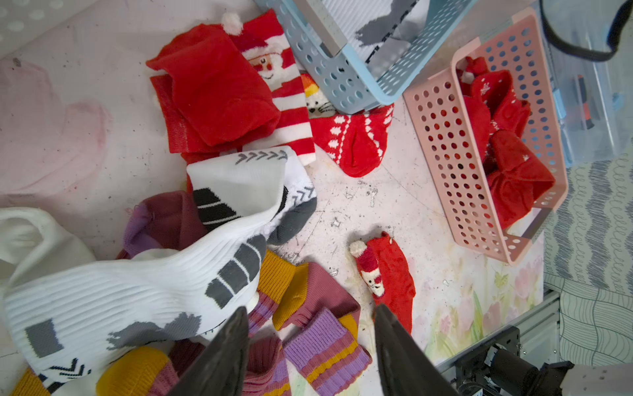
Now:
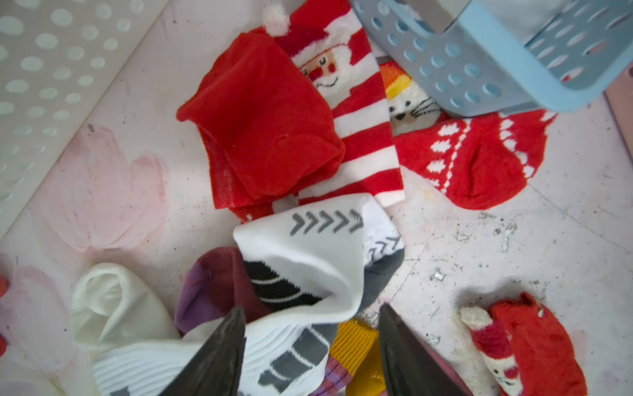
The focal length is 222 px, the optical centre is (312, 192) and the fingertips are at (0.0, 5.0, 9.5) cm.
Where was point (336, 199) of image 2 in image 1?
[271, 148]
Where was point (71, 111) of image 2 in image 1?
[7, 36]
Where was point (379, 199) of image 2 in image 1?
[300, 158]
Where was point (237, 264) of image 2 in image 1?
[187, 198]
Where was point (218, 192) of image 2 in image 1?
[174, 138]
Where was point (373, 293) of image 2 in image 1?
[294, 226]
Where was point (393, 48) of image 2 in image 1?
[308, 64]
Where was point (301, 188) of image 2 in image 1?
[245, 142]
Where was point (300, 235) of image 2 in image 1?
[243, 163]
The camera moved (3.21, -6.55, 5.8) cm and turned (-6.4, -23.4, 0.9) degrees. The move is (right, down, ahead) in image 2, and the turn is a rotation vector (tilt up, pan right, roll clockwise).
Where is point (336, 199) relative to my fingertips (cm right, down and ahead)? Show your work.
In image 1: (271, 148)
Lens distortion: small
With the camera's turn undone = (271, 148) rotated by (6.4, 23.4, -0.9) degrees = (362, 121)
Disparity in y = 121 - 199 = -78 px
Pixels from centre = 121 - 192 = -71 px
Depth = (focal length × move down - pixels from centre × move ahead) / disparity = (222 × (-6.55) - (-71) × 5.8) / (-78) = (-1454.1 - (-411.8)) / (-78) = -1042.3 / (-78) = 13.4 cm
Right of the camera = (x - centre x) × depth / focal length = (336 - 312) × 13.4 / 222 = 1.4 cm
Down from the camera = (y - centre y) × depth / focal length = (199 - 192) × 13.4 / 222 = 0.4 cm
From the fingertips = (right, down, depth) - fingertips = (1.4, 0.4, 13.4) - (0.0, 5.0, 9.5) = (1.4, -4.6, 3.9) cm
Would the fingertips close on that exact spot? no
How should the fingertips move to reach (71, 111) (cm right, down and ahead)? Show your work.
In image 1: (7, 36)
Lens distortion: small
With the camera's turn undone = (7, 36) rotated by (6.4, 23.4, -0.9) degrees = (169, 60)
Disparity in x = 169 - 71 = 98 px
Pixels from centre = 169 - 312 = -143 px
Depth = (focal length × move right - pixels from centre × move ahead) / disparity = (222 × 3.21 - (-143) × 5.8) / 98 = (712.62 - (-829.4)) / 98 = 1542.02 / 98 = 15.7 cm
Right of the camera ≈ -17.1 cm
Down from the camera ≈ -5.4 cm
From the fingertips = (right, down, depth) - fingertips = (-17.1, -5.4, 15.7) - (0.0, 5.0, 9.5) = (-17.1, -10.4, 6.2) cm
Would the fingertips close on that exact spot? no
